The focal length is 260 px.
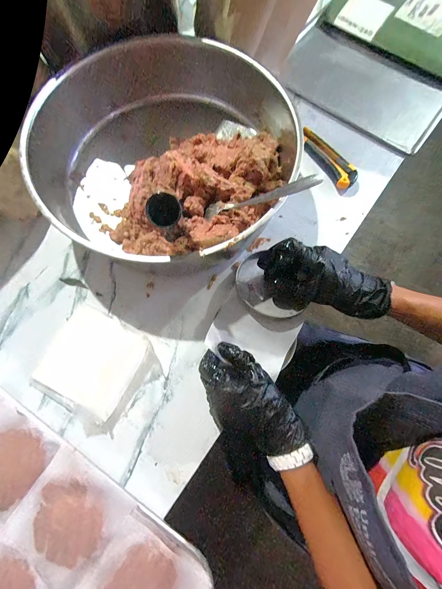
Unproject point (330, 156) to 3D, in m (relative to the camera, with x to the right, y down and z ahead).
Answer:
(0.187, -0.235, 0.442)

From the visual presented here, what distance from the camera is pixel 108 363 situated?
0.36 m

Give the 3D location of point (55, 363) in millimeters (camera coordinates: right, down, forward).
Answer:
(-228, 96, 358)

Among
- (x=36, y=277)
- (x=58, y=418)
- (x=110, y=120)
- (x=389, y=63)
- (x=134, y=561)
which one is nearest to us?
(x=134, y=561)

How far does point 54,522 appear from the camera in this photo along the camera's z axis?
28.9 cm

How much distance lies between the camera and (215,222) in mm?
344

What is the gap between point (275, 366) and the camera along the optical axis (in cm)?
34.8

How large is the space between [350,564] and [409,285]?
1376 millimetres

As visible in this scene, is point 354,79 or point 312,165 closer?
point 312,165

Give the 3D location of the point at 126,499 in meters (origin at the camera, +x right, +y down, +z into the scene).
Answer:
(-0.108, 0.233, 0.295)

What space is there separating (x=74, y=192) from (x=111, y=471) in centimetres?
41.5

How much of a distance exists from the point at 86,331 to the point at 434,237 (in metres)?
1.56

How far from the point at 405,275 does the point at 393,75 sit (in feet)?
3.41

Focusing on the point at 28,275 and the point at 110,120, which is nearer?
the point at 28,275

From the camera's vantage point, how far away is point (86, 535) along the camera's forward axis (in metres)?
0.29

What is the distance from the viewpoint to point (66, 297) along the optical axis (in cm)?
39.0

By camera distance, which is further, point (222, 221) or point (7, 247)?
point (7, 247)

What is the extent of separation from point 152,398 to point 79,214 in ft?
1.00

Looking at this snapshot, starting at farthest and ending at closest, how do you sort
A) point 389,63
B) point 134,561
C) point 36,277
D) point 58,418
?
point 389,63
point 36,277
point 58,418
point 134,561

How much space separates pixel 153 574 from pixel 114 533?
5.9 centimetres

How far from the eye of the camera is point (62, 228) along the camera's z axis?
311mm

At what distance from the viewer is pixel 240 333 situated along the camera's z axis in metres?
0.36

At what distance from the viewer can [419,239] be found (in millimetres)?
1262
